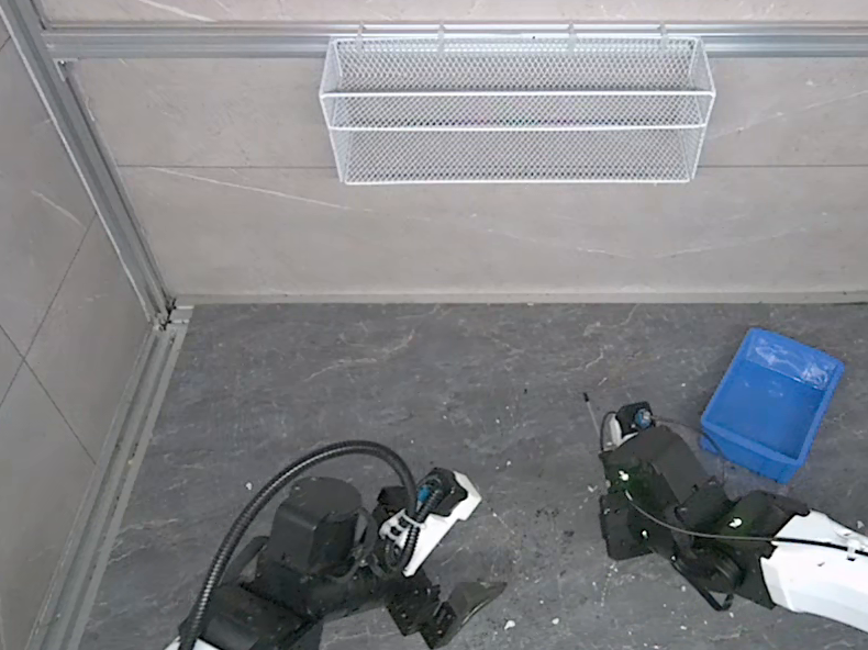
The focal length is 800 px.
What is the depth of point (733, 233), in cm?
118.2
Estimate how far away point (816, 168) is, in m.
1.093
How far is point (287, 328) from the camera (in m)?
1.202
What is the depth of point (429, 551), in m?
0.683
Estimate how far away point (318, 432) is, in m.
1.078
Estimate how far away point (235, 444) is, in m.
1.068
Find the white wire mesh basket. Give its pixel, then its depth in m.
(386, 123), 0.901 m
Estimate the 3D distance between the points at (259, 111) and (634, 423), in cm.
63.5
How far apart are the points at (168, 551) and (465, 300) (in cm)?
55.6
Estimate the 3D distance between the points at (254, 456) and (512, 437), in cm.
34.2
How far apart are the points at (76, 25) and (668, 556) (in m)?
0.881
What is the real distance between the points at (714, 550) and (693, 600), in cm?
32.6
